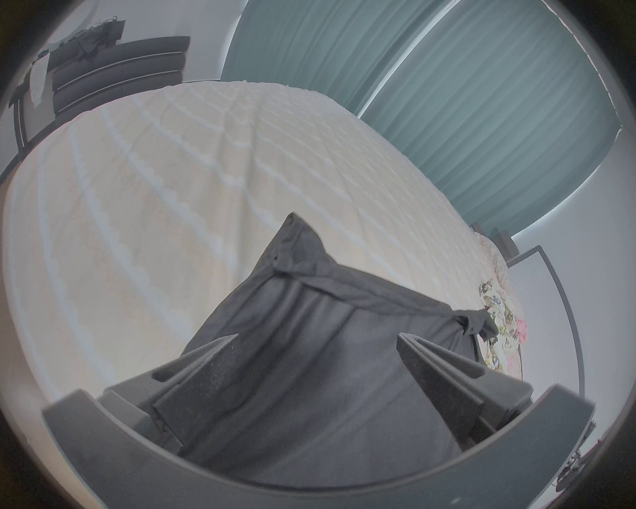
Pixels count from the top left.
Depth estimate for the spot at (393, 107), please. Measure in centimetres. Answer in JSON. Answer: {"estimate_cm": 98.6}
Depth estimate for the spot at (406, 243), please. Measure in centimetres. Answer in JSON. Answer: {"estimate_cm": 33.8}
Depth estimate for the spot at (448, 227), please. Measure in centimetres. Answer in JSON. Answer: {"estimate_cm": 61.3}
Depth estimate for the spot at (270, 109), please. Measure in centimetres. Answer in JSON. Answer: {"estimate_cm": 37.5}
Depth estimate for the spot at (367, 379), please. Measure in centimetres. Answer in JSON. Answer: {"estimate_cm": 15.6}
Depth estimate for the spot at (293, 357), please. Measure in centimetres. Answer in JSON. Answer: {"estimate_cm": 13.5}
